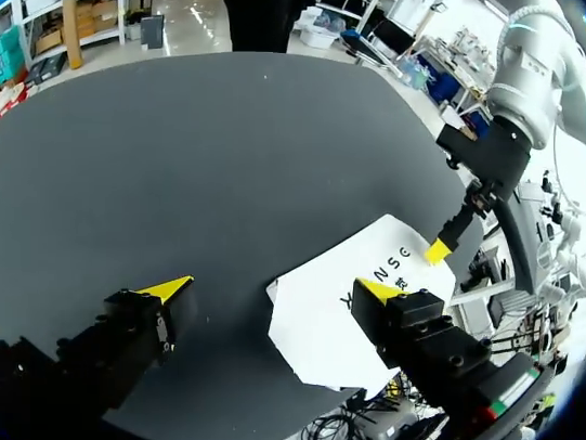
Query: Distance of the surface at column 194, row 52 from the lens?
Result: The camera sees the surface at column 194, row 52 at a depth of 150.6 centimeters.
Query: What's the range from the camera to the surface at column 355, row 375?
Result: The distance from the camera to the surface at column 355, row 375 is 18.9 centimeters.
Query: camera-to-surface at column 465, row 259 minus camera-to-surface at column 172, row 372?
Result: The additional distance from the camera to the surface at column 465, row 259, beyond the surface at column 172, row 372, is 24.5 centimeters.
Query: distance the surface at column 172, row 372 and the surface at column 273, row 297
Result: The vector from the surface at column 172, row 372 to the surface at column 273, row 297 has a length of 14.3 centimeters.
Query: In this picture, how far from the camera is the surface at column 273, row 297?
Result: The surface at column 273, row 297 appears at a camera distance of 24.7 centimeters.
Query: How much distance separates the camera from the surface at column 325, row 315?
Result: Relative to the camera, the surface at column 325, row 315 sits at a depth of 21.5 centimeters.
Query: Quick one: depth of the surface at column 165, row 228?
Result: Seen from the camera, the surface at column 165, row 228 lies at a depth of 23.2 centimeters.
